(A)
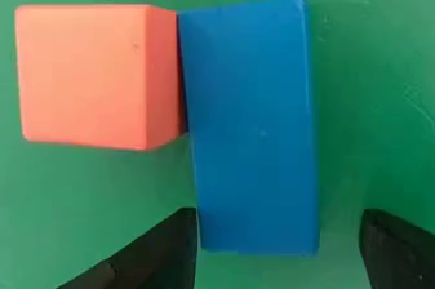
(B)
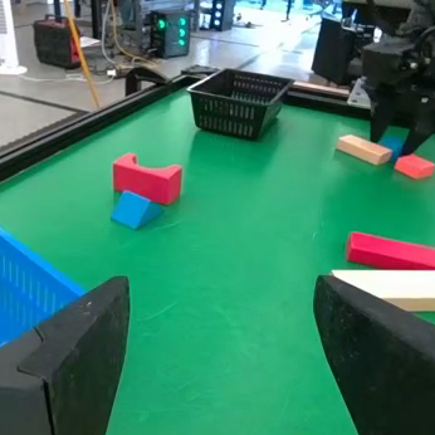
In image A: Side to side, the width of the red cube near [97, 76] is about 3.4 cm.
